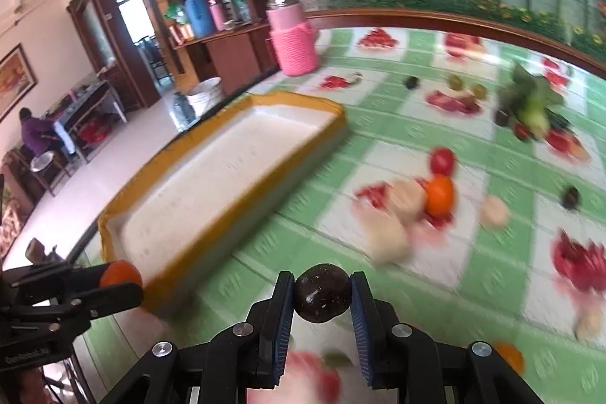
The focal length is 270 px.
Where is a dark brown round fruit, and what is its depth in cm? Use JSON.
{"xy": [322, 298], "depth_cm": 10.9}
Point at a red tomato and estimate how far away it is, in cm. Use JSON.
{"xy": [443, 160], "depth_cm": 23.0}
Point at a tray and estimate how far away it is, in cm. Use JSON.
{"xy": [299, 105], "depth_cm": 32.7}
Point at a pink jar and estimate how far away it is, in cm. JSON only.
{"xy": [293, 44], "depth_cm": 42.2}
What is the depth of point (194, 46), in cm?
163.9
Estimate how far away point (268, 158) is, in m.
0.313
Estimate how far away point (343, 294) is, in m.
0.112
